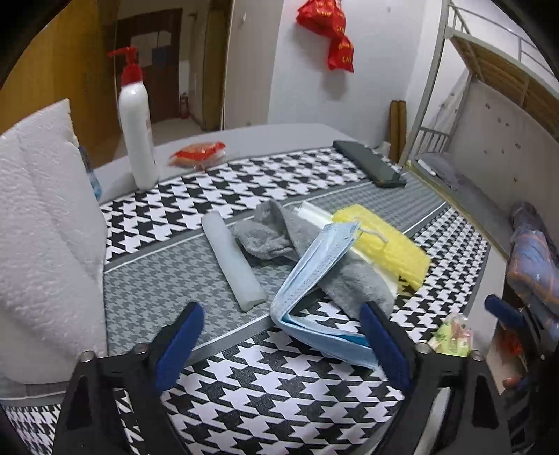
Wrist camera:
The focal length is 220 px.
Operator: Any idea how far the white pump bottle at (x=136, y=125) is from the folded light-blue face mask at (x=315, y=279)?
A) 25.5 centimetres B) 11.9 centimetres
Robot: A) 25.5 centimetres
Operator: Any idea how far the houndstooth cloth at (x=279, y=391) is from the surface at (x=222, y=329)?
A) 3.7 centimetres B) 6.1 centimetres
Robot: B) 6.1 centimetres
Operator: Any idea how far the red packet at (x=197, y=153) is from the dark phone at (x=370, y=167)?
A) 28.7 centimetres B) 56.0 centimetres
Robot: A) 28.7 centimetres
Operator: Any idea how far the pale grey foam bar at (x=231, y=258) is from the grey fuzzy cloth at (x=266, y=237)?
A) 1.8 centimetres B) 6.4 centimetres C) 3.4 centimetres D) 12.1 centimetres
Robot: C) 3.4 centimetres
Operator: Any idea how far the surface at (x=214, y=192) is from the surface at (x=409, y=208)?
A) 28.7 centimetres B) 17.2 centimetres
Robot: A) 28.7 centimetres
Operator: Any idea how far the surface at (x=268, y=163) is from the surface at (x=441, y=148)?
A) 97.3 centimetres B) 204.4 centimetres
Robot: B) 204.4 centimetres
